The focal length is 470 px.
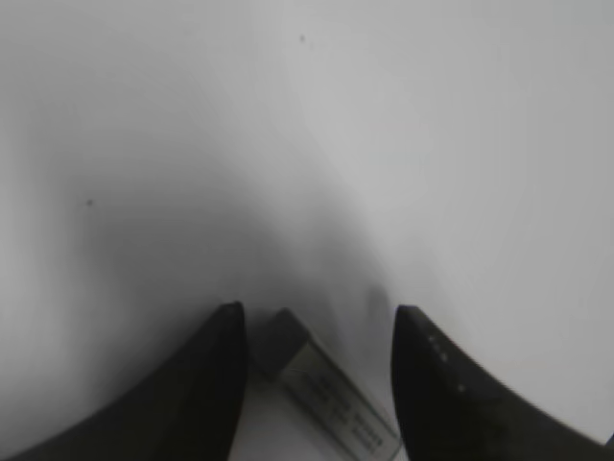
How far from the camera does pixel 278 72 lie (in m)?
0.124

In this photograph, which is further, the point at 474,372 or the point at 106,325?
the point at 106,325

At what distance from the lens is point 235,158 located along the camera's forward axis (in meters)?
0.120

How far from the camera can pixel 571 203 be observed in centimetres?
17.5

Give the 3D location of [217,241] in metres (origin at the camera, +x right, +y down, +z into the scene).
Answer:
(-0.023, 0.007, 0.120)

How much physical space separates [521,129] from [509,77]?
18mm

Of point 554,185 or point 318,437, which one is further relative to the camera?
point 554,185

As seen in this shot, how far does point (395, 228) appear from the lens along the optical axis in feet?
0.469

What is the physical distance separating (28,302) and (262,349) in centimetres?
5.5

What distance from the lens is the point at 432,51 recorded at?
0.474 ft

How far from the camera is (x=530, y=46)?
0.162 meters

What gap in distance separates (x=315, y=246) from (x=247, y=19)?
6.1 centimetres

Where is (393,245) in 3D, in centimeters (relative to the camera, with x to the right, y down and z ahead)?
(2.6, 1.0, 14.3)

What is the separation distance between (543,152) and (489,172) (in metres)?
0.026

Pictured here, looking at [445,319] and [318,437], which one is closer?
[318,437]

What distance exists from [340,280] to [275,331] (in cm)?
2.4

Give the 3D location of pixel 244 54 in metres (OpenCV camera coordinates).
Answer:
(-0.016, -0.040, 0.119)

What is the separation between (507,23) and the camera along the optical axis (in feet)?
0.514

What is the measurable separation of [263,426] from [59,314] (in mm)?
58

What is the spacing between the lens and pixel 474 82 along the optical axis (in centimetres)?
15.2

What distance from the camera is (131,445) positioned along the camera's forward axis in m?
0.064

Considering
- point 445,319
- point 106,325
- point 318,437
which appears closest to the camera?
point 106,325

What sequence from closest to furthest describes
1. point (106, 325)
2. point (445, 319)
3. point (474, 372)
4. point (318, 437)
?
point (474, 372) < point (106, 325) < point (318, 437) < point (445, 319)
